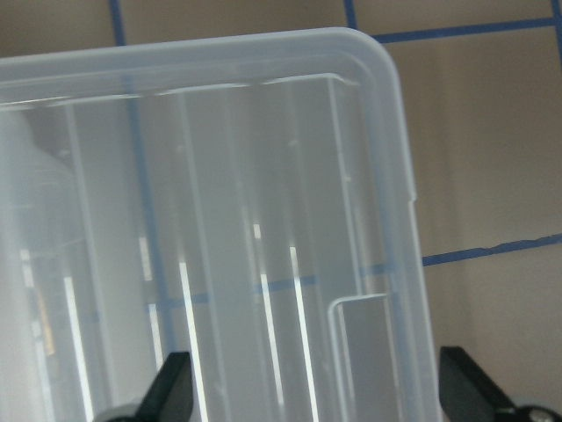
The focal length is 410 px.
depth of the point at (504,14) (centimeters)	45
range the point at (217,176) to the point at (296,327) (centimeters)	18
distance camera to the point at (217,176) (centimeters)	42
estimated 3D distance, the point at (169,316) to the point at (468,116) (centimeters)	38
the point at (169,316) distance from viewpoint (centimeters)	41
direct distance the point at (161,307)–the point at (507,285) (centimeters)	37
